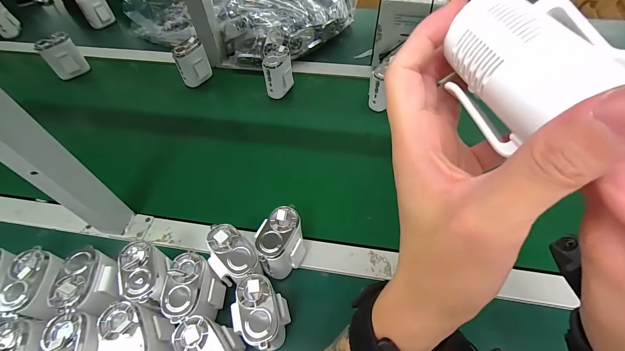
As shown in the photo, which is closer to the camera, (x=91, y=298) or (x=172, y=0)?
(x=91, y=298)

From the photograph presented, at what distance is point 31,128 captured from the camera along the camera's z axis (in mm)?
289

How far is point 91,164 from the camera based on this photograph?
0.37m

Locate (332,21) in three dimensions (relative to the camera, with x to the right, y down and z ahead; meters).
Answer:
(0.049, -0.369, 0.694)

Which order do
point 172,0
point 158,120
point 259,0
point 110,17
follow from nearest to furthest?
point 158,120
point 259,0
point 172,0
point 110,17

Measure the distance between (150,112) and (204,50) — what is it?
0.606 feet

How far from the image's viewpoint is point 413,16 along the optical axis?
561 mm

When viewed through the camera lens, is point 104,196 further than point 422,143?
Yes

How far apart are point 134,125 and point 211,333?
402mm

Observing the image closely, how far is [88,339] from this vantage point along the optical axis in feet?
0.95

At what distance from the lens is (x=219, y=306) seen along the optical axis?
35.3cm

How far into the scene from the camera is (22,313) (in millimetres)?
305

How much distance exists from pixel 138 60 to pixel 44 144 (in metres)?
0.49

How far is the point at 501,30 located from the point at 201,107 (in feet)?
2.24

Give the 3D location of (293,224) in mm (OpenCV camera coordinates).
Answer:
(-23, 60, 353)

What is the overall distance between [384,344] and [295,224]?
0.711ft

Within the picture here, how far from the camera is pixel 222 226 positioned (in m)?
0.34

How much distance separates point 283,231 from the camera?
13.96 inches

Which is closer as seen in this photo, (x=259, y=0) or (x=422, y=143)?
(x=422, y=143)

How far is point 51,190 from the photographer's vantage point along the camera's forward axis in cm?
33.1

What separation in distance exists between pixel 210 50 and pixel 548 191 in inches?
27.43

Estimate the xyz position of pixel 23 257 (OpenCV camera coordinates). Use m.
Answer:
(-0.323, 0.092, 0.324)

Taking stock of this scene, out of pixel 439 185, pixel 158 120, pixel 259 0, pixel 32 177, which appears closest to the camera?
pixel 439 185
